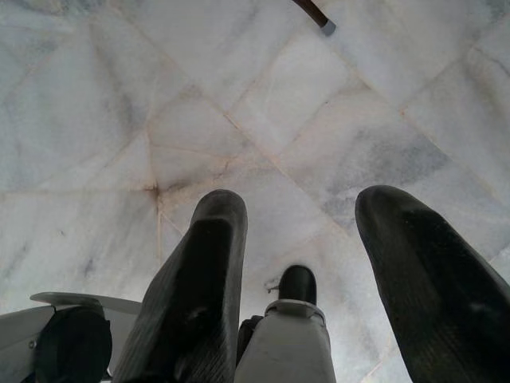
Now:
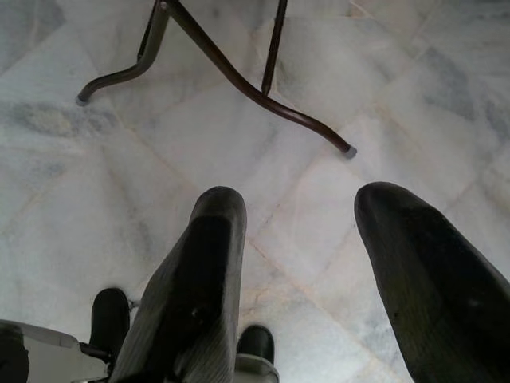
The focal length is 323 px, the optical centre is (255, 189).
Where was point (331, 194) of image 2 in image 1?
[306, 71]
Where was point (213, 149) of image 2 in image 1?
[194, 27]
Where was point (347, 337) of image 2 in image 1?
[309, 202]
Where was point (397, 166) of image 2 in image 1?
[377, 44]
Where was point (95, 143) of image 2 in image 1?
[83, 21]
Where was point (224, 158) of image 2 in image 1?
[204, 35]
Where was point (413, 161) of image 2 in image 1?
[394, 40]
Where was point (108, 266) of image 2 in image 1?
[95, 133]
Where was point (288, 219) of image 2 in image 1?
[261, 94]
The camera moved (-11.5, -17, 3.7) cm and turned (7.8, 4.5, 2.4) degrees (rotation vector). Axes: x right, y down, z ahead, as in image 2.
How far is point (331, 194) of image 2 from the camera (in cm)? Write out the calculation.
Match in image 1: (306, 71)
Lens distortion: small
With the camera's turn undone = (306, 71) rotated by (-7.8, -4.5, -2.4) degrees = (275, 118)
Shift in y = 118 − 194 = -76 px
Pixels from centre = 118 − 189 = -71 px
Depth = (focal length × move down − pixels from centre × move ahead) ÷ shift = (323 × (-17) − (-71) × 3.7) ÷ (-76) = (-5491 − (-262.7)) ÷ (-76) = -5228.3 ÷ (-76) = 68.8 cm
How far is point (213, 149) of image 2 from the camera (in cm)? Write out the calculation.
Match in image 1: (194, 27)
Lens distortion: small
With the camera's turn undone = (194, 27) rotated by (-7.8, -4.5, -2.4) degrees = (166, 79)
Shift in y = 79 − 149 = -70 px
Pixels from centre = 79 − 189 = -110 px
Depth = (focal length × move down − pixels from centre × move ahead) ÷ shift = (323 × (-17) − (-110) × 3.7) ÷ (-70) = (-5491 − (-407)) ÷ (-70) = -5084 ÷ (-70) = 72.6 cm
